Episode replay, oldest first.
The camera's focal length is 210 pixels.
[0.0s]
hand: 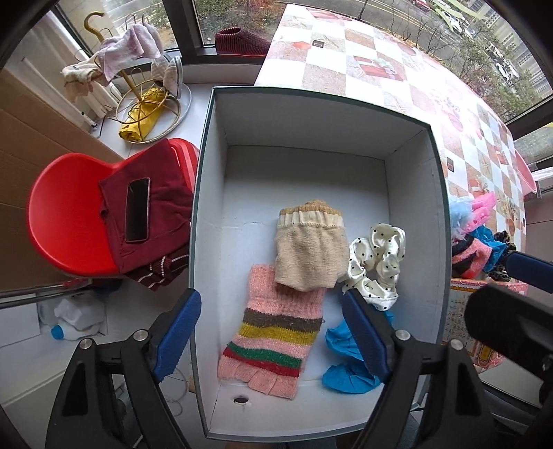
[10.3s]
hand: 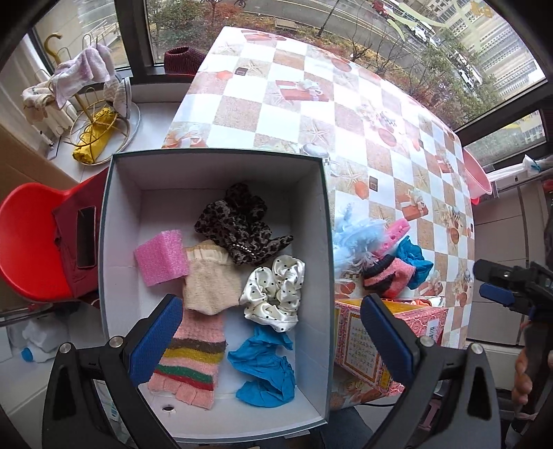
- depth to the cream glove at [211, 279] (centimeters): 20.7
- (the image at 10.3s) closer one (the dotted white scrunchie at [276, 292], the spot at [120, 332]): spot at [120, 332]
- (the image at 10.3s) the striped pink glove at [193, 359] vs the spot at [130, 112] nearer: striped pink glove at [193, 359]
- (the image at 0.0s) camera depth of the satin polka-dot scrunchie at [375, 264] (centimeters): 19.4
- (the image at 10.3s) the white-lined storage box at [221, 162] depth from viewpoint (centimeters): 19.0
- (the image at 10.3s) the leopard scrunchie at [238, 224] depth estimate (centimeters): 23.3
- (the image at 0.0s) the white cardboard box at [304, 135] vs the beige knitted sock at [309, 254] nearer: beige knitted sock
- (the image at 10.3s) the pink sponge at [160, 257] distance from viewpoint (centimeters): 18.4
